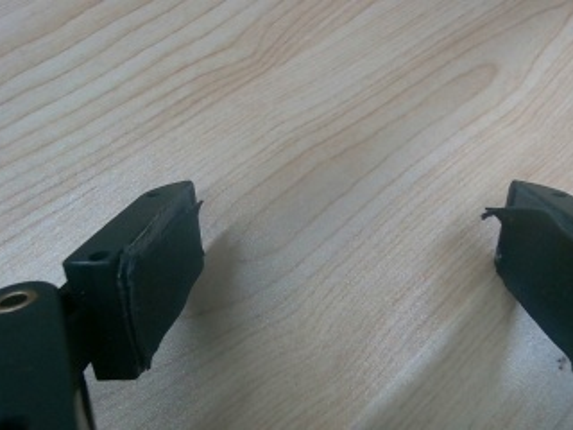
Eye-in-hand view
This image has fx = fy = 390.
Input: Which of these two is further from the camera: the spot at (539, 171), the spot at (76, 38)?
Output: the spot at (76, 38)
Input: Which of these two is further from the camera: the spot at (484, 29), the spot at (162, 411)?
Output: the spot at (484, 29)
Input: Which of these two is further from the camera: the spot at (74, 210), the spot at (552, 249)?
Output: the spot at (74, 210)
